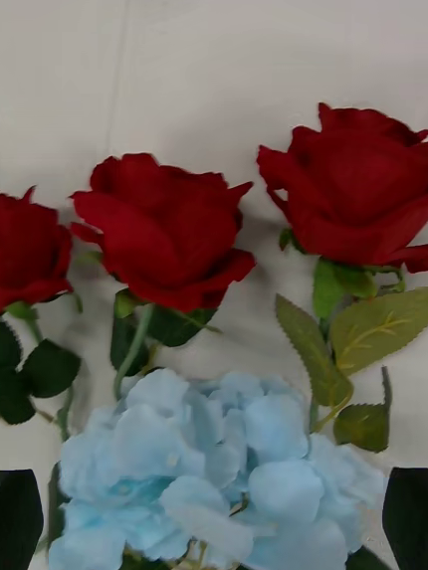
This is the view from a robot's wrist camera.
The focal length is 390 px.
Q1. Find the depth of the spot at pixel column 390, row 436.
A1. Looks like 0.215 metres.

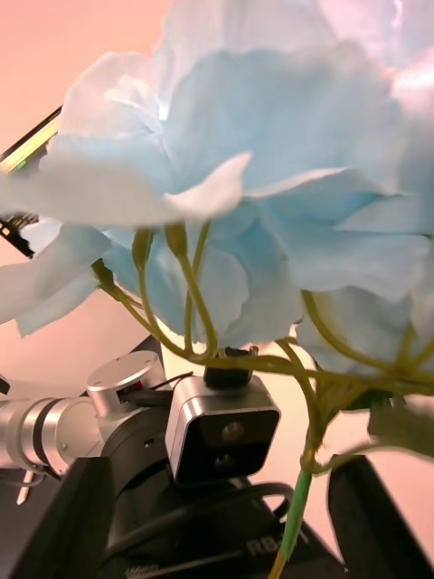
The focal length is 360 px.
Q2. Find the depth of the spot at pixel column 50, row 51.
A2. Looks like 1.910 metres.

